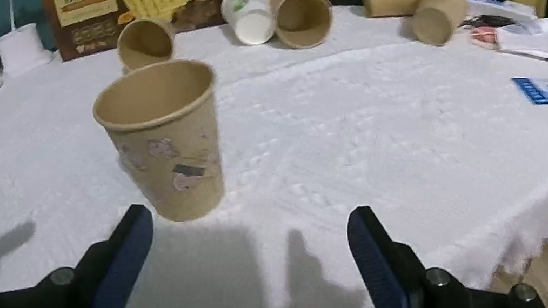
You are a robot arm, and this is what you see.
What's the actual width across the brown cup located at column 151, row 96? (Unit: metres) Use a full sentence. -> For the brown cup located at column 151, row 96, the width is 0.057 metres.
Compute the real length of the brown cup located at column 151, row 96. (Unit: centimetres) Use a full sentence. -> The object referred to as the brown cup located at column 151, row 96 is roughly 9.9 centimetres long.
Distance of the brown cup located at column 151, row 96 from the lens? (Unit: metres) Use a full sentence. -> The brown cup located at column 151, row 96 sits 0.213 metres from the camera.
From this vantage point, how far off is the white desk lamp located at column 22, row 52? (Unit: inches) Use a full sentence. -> In this image, the depth of the white desk lamp located at column 22, row 52 is roughly 20.4 inches.
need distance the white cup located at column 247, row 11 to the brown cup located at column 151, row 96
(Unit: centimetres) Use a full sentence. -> As the crow flies, the white cup located at column 247, row 11 to the brown cup located at column 151, row 96 is 24.3 centimetres.
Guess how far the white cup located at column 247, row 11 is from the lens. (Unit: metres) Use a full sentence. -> From where the picture was taken, the white cup located at column 247, row 11 is about 0.411 metres away.
